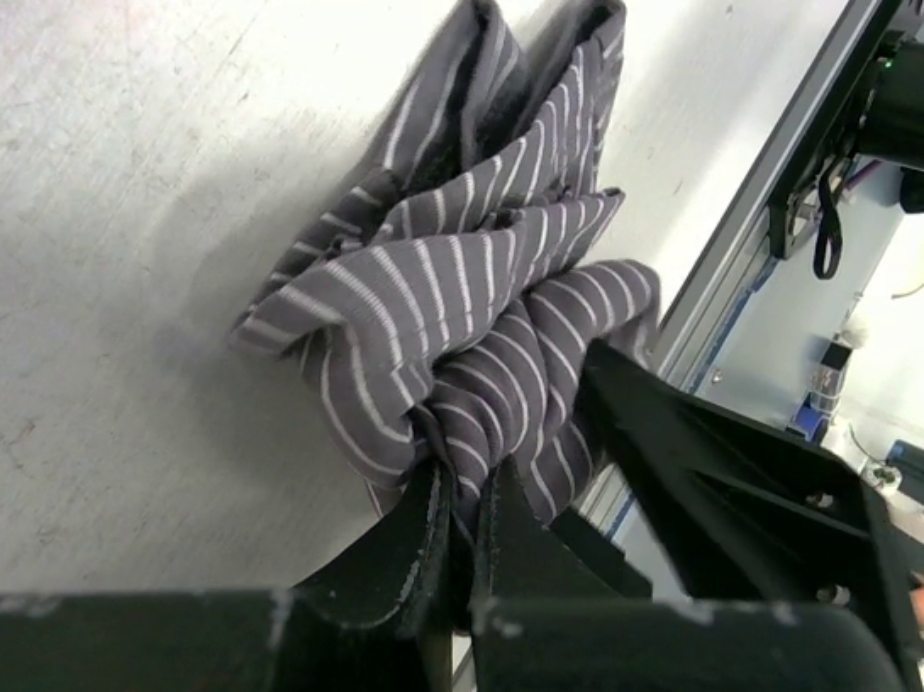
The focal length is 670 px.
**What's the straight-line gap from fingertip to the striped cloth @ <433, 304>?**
43 mm.

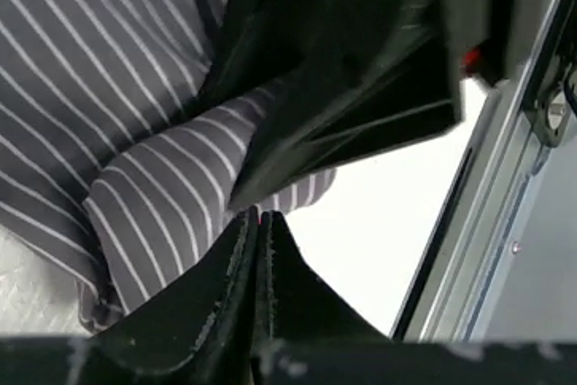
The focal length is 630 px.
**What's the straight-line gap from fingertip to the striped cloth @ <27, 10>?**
84 mm.

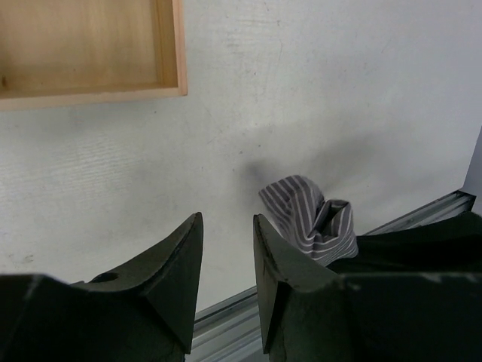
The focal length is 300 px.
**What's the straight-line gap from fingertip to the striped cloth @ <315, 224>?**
106 mm.

